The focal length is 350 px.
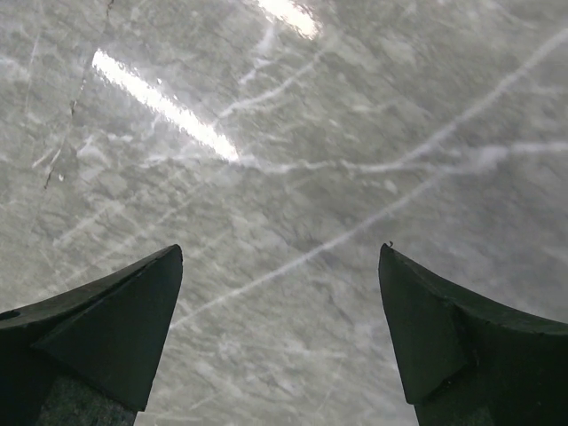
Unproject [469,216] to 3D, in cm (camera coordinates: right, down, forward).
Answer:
(10.8, 0.3, 21.0)

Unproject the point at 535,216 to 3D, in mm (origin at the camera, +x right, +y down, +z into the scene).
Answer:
(144, 3, 203)

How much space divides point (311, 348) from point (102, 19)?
0.857ft

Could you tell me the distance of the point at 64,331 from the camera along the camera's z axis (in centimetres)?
7.3

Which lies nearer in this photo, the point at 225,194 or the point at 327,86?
the point at 327,86

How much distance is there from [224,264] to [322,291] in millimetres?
73

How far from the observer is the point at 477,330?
0.07 meters

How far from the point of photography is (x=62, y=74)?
0.734ft

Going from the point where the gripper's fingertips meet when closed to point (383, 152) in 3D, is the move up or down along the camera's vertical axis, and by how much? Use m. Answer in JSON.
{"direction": "up", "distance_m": 0.053}

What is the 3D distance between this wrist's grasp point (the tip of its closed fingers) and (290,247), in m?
0.09

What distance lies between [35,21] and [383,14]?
0.692ft

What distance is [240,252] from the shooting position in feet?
0.81

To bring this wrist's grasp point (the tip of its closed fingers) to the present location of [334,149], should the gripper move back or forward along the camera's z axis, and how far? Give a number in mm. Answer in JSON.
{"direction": "forward", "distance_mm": 61}

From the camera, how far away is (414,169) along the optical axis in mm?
206

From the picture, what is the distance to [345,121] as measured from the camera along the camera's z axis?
0.667 feet

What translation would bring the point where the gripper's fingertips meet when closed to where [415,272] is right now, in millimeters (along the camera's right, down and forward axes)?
(45, 1, -38)

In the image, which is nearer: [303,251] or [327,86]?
[327,86]

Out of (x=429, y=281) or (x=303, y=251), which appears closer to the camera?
(x=429, y=281)

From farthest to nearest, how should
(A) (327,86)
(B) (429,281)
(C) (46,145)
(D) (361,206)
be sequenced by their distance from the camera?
(C) (46,145), (D) (361,206), (A) (327,86), (B) (429,281)

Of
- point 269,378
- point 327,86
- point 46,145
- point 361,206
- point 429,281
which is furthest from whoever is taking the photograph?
point 269,378

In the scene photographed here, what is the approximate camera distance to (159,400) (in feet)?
1.04

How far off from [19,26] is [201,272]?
0.20 meters

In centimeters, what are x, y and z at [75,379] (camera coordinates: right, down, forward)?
(-4.8, 3.8, 7.7)

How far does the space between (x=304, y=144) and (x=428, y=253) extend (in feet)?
0.34

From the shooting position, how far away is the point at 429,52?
18.4 centimetres

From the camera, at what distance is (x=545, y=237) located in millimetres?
206

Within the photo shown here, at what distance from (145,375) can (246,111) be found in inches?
6.00
